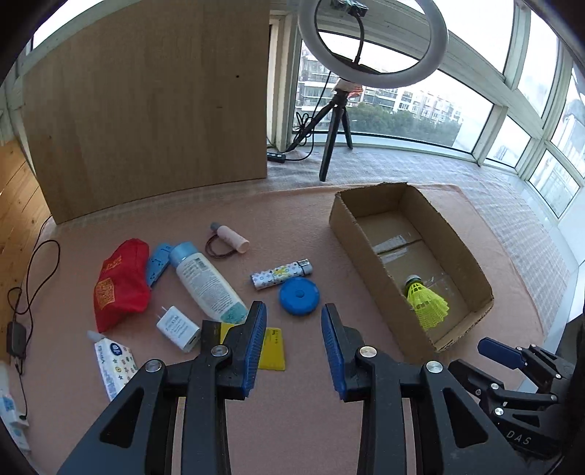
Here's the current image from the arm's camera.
Is the cardboard box at (393, 235) down or up from the yellow-green shuttlecock, going by the image?
=> up
If we moved the yellow-green shuttlecock instead of the camera, which way sideways would it need to go to be horizontally centred in the photo?
=> left
If the robot picked up the red cloth bag at (123, 291) and set it down at the cardboard box at (393, 235), would the object move farther from the camera or closer to the camera?
=> farther
